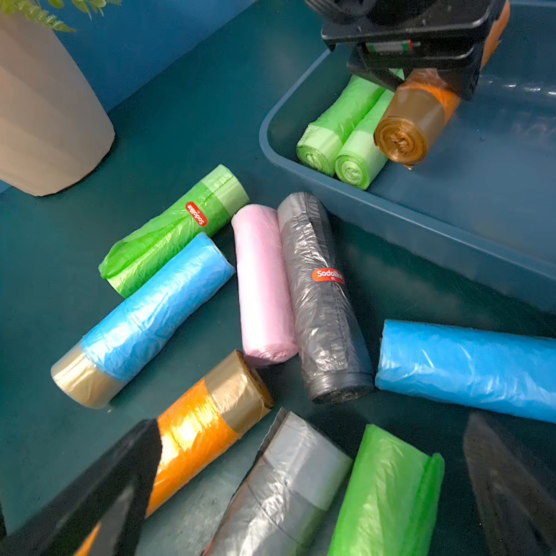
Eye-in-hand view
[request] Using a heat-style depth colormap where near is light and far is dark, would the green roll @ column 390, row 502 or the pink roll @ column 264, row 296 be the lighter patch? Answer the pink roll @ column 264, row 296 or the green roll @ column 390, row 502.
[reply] The green roll.
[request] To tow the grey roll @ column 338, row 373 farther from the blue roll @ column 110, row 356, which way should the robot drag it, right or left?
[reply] Right.
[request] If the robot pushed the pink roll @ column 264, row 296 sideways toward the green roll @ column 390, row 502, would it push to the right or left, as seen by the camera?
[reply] Right.
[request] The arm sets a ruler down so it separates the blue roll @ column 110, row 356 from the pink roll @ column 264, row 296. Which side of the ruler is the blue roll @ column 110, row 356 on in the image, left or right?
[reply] Left.
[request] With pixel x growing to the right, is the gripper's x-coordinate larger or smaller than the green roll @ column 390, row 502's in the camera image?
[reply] Smaller.
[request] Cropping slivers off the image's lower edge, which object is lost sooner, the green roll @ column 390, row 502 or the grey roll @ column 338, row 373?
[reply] The green roll.
